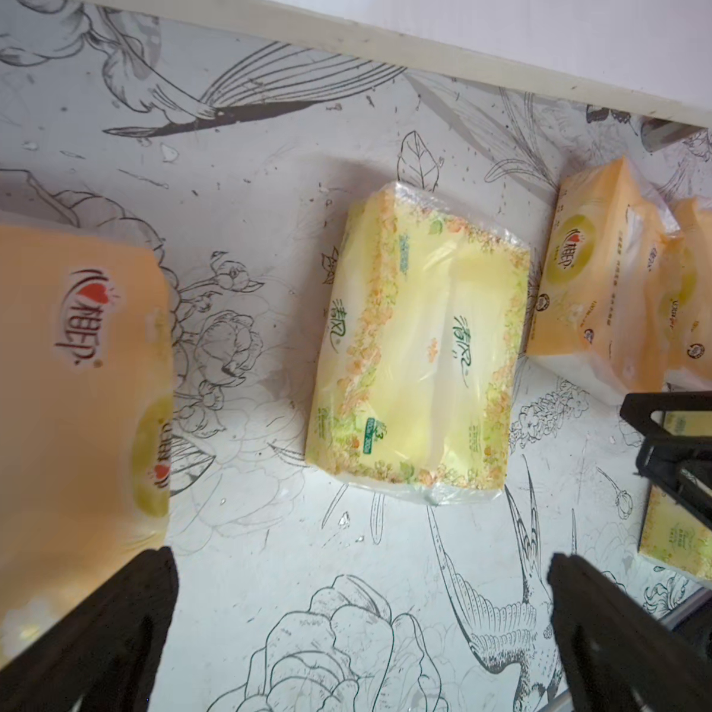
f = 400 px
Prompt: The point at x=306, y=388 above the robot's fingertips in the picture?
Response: Yes.

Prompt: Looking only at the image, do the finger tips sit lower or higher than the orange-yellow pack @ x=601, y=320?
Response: In the image, the finger tips appear lower than the orange-yellow pack @ x=601, y=320.

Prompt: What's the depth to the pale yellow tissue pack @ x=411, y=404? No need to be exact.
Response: It's 7 inches away.

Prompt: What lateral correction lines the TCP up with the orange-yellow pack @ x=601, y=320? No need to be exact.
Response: My estimate is 6 inches right.

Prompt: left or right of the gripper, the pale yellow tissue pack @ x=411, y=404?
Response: It's right for the pale yellow tissue pack @ x=411, y=404.

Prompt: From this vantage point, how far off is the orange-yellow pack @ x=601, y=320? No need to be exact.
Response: Around 10 inches.

